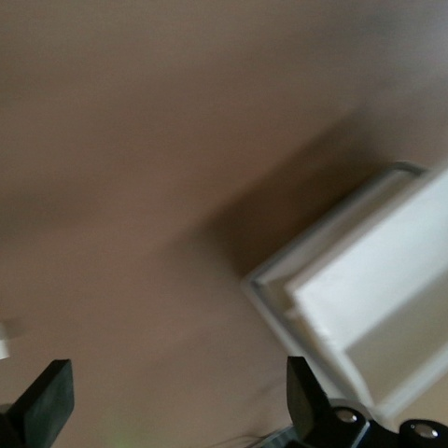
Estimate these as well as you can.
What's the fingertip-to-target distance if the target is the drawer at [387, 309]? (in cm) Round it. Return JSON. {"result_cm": 30}
